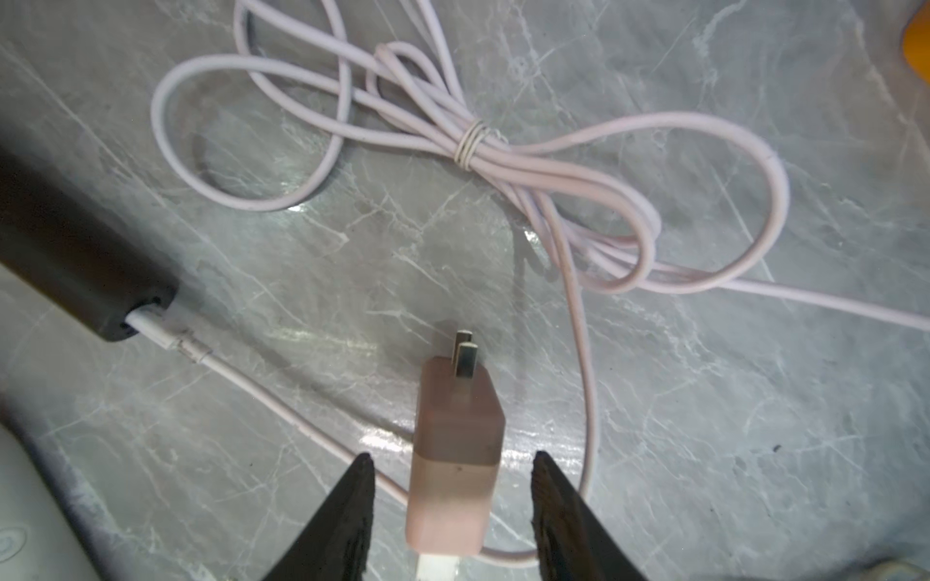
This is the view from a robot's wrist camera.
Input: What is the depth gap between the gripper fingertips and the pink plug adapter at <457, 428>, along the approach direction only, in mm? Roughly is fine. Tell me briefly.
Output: The pink plug adapter at <457, 428> is 7 millimeters ahead.
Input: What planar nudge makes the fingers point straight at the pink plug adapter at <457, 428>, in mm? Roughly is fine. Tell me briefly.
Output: The move is 1 millimeter to the right and 8 millimeters up.
